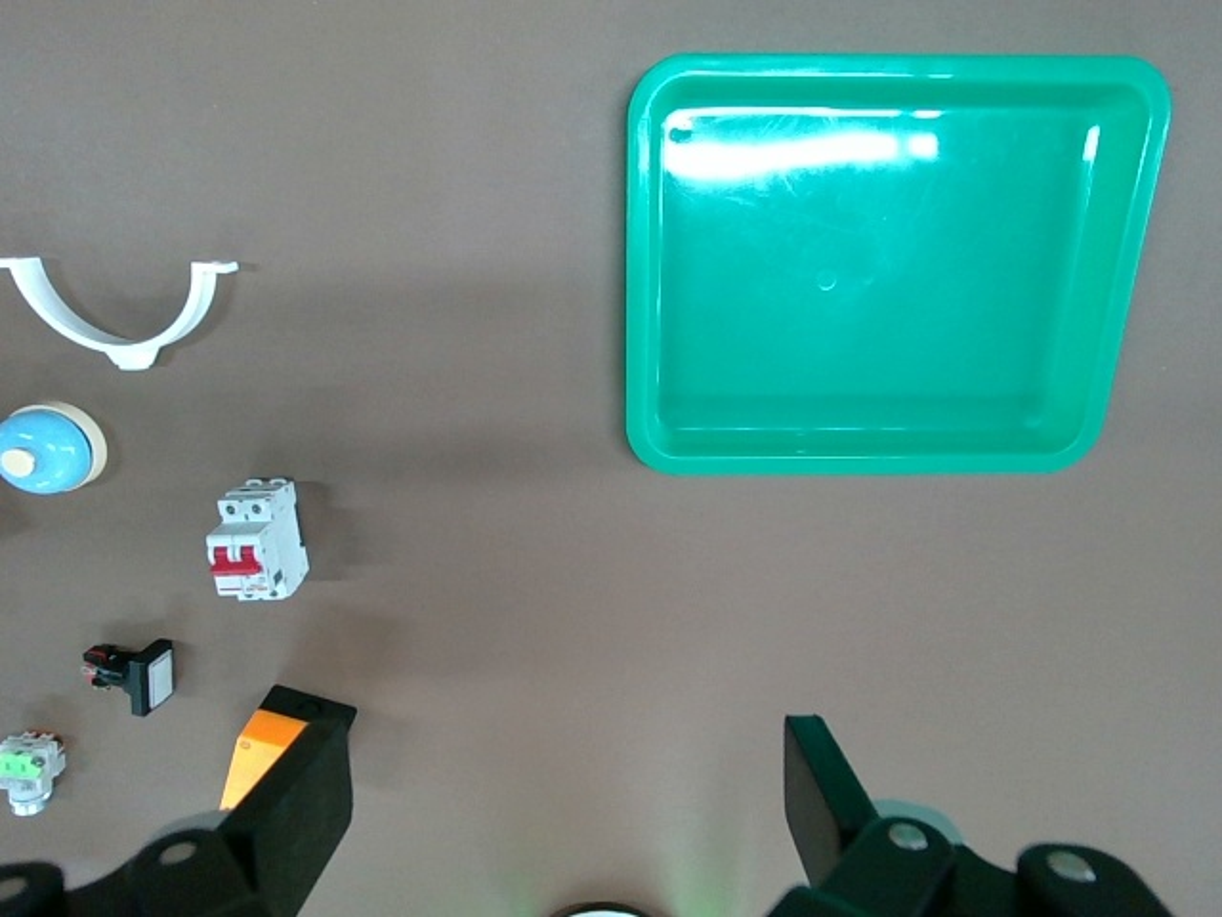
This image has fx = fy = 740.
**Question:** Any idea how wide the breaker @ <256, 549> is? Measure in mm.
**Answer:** 64 mm

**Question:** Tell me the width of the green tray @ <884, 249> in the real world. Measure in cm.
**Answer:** 33.2 cm

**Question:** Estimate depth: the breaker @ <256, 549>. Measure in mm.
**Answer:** 488 mm

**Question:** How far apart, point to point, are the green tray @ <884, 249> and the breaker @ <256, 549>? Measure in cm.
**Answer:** 46.5 cm

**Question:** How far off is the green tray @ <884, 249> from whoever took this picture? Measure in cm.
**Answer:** 49.6 cm

